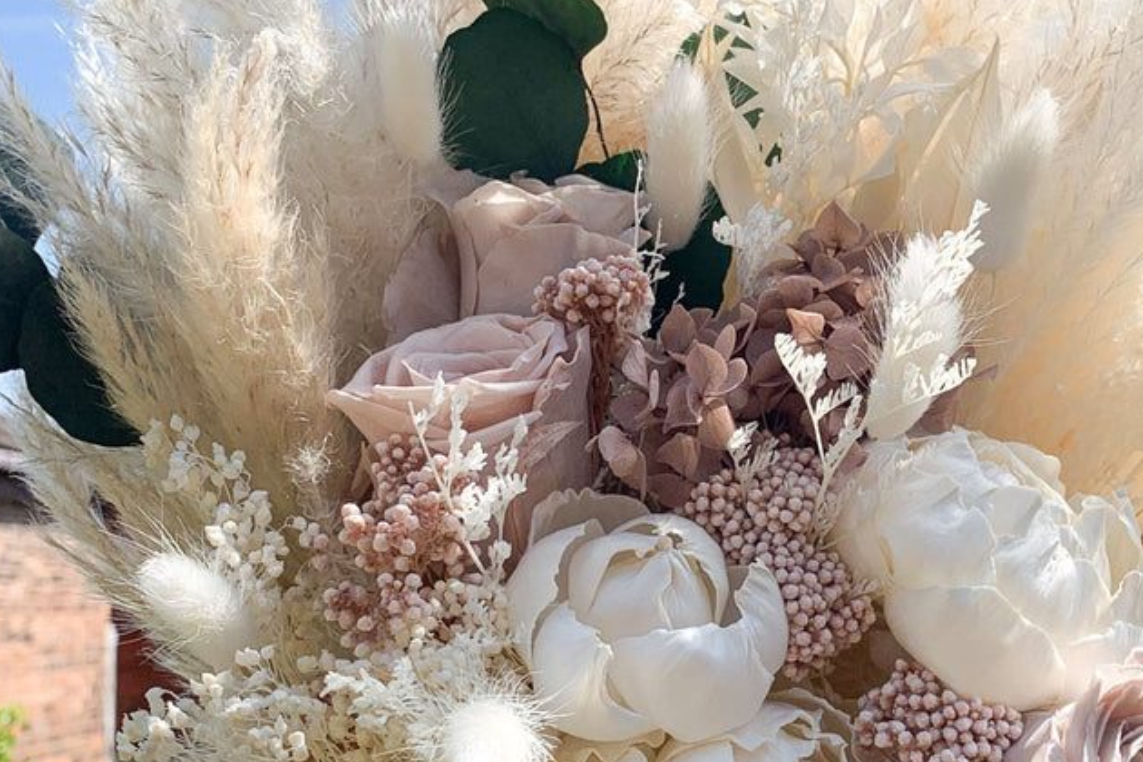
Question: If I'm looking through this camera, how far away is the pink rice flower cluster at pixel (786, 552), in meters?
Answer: 0.51 meters.

